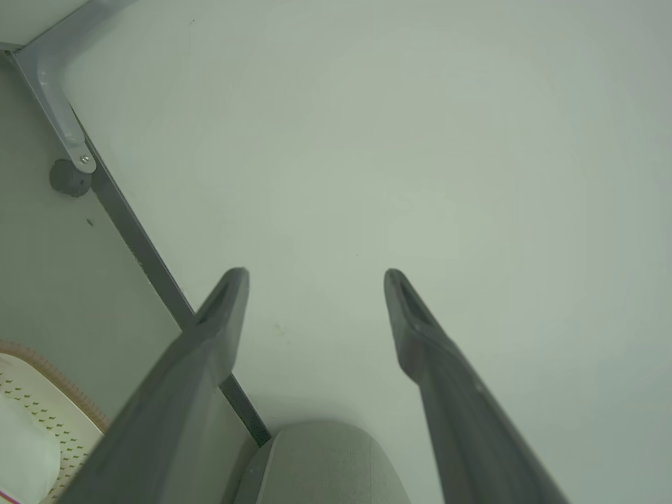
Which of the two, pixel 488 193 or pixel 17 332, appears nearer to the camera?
pixel 17 332

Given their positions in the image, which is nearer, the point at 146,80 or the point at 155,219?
the point at 146,80

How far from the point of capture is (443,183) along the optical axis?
22.66 inches

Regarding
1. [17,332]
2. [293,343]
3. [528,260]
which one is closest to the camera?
[17,332]

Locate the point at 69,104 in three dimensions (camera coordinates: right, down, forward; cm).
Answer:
(-46.3, -25.9, 55.3)

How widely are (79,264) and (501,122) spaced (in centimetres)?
72.1

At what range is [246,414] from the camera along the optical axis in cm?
80.0

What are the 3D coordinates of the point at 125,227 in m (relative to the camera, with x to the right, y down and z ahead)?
(-0.412, -0.048, 0.634)

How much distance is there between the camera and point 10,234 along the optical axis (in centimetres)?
44.1

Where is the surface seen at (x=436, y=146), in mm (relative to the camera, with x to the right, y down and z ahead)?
(159, -168, 556)

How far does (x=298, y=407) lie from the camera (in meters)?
0.78

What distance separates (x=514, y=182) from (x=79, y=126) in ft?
2.38

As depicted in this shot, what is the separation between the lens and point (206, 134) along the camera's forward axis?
1.852 ft

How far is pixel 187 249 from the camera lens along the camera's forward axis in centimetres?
64.7

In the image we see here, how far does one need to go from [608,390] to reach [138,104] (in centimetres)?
105.4

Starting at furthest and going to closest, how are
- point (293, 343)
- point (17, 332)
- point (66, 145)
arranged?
point (293, 343)
point (66, 145)
point (17, 332)

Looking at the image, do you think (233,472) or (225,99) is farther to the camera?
(233,472)

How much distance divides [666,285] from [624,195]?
0.654ft

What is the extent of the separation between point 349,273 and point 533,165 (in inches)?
13.74

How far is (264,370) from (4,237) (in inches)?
20.80

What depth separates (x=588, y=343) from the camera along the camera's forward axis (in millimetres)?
665

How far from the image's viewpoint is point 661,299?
619mm

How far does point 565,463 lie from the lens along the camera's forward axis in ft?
2.56
